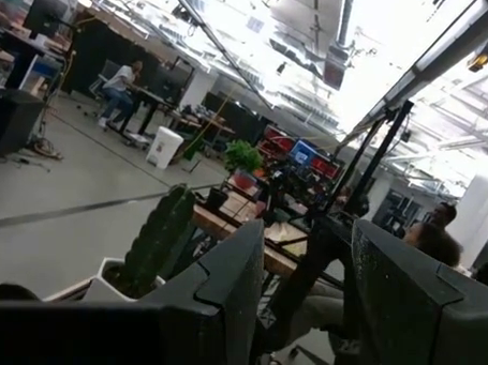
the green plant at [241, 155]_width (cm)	22
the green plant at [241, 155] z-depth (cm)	200
